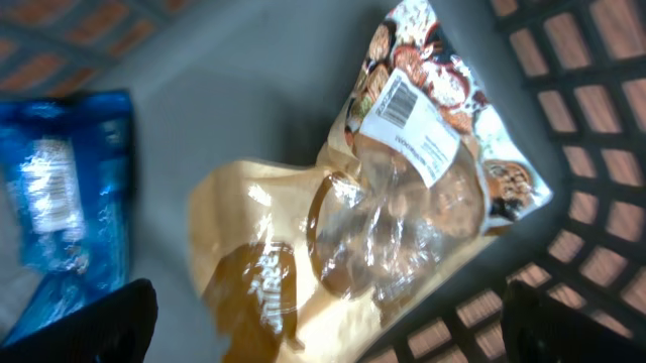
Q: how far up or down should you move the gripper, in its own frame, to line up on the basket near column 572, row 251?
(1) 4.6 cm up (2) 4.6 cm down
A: 2
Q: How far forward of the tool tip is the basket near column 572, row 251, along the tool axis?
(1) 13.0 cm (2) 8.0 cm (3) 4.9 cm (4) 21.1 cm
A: 2
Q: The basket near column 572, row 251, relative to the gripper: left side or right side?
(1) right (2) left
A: 1
